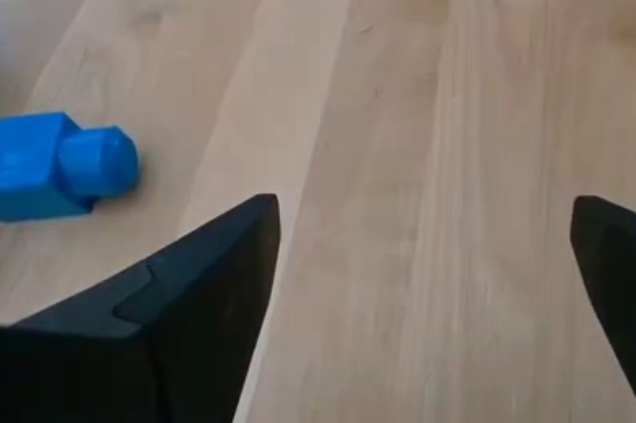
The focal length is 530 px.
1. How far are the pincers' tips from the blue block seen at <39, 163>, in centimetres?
15.8 cm.
